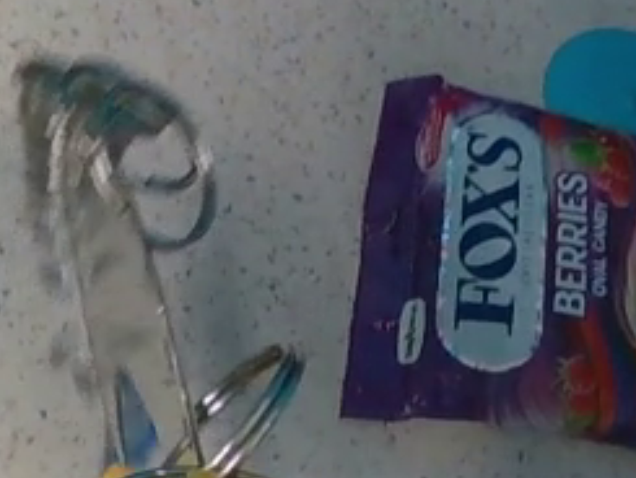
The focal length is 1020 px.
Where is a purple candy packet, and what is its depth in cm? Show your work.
Pixel: (572, 279)
Edge pixels: (569, 432), (625, 135)
Size in the image = √((625 − 569)² + (432 − 135)²) = 302 px
Actual size ≈ 11.2 cm
Distance = focal length × actual size ÷ size in the image = 1020 × 11.2 ÷ 302 = 37.8 cm
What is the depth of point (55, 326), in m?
0.35
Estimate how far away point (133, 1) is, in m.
0.41
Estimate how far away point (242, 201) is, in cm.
38.0
